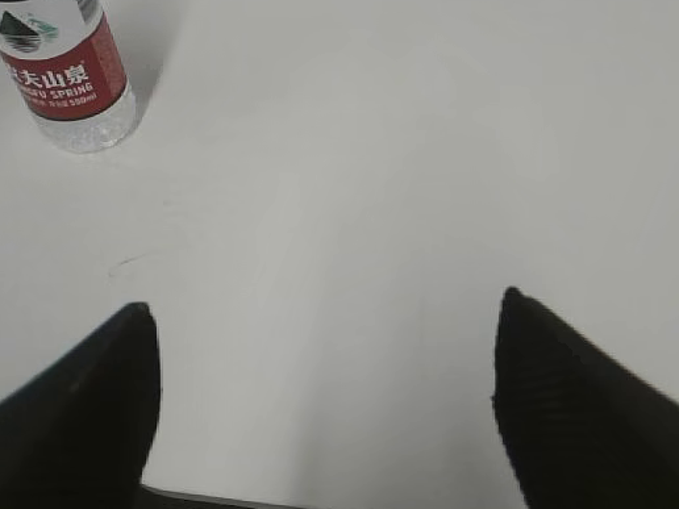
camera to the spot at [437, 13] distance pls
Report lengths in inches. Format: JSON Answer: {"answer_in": 19.7}
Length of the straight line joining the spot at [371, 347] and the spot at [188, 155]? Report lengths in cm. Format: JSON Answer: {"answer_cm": 17.8}
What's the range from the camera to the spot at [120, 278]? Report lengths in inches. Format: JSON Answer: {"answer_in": 14.9}
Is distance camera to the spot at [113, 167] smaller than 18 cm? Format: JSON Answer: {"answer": false}
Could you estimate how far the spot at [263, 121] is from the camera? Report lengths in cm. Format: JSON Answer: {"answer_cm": 44.1}
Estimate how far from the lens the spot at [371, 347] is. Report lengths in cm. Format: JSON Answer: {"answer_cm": 35.7}
